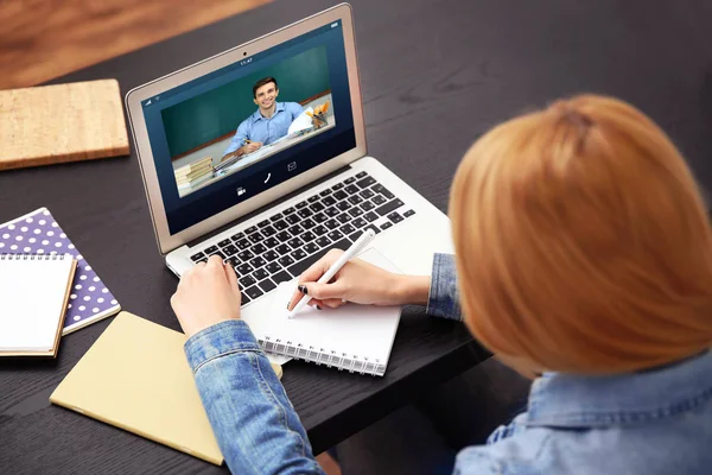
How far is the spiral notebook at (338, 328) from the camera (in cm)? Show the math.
Endpoints: (268, 316), (400, 316)
Physical span: about 16.2 cm
Span in pixels = 400 - 268 = 132 px
Focal length: about 870 px
Distance = focal length * physical span / span in pixels = 870 * 16.2 / 132 = 106.8 cm
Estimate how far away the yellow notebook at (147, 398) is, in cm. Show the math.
Endpoints: (49, 396), (223, 462)
Physical span: about 21.6 cm
Span in pixels = sqrt((223 - 49)^2 + (462 - 396)^2) = 186 px
Distance = focal length * physical span / span in pixels = 870 * 21.6 / 186 = 101.0 cm
